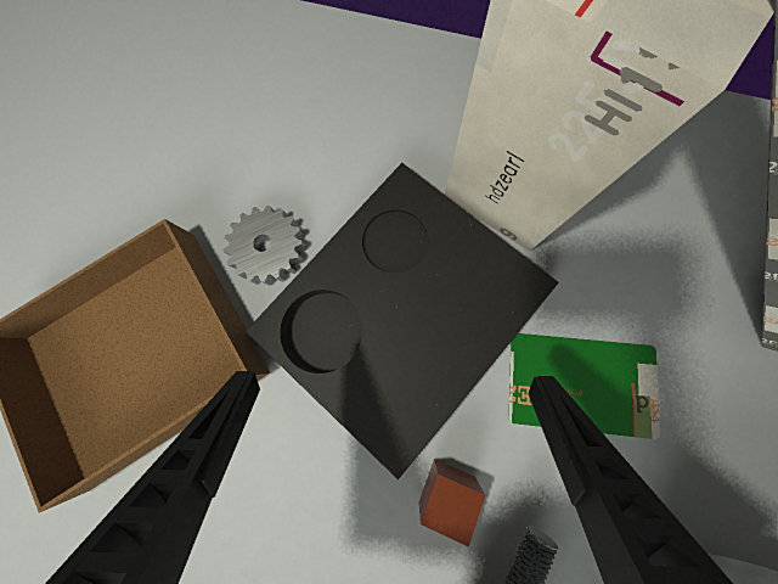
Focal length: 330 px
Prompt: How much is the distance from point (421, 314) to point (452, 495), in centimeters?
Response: 10cm

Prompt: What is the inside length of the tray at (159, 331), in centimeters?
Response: 13cm

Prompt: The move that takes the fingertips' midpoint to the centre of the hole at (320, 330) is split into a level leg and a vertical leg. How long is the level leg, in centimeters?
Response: 5cm

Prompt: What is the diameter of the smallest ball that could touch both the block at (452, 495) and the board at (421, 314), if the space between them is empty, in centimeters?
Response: 1cm

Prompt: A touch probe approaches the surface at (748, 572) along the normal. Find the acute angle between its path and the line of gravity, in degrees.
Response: 79 degrees

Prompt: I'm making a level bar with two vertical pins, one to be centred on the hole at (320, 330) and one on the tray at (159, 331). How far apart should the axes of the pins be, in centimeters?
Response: 12cm

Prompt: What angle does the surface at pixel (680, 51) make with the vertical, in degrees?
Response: 90 degrees

